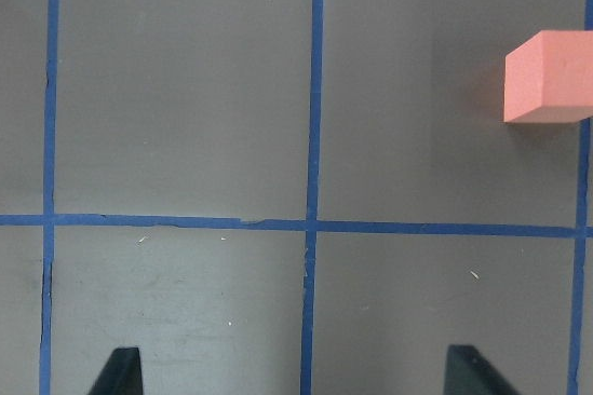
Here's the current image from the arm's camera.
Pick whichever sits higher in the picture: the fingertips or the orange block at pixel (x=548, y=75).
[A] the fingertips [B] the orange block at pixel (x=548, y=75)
[B]
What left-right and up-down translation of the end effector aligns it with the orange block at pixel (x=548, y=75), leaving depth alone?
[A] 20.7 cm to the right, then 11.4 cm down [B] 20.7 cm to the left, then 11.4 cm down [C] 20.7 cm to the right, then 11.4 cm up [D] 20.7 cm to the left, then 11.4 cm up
[C]
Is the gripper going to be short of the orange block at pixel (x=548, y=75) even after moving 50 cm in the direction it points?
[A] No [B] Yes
[A]
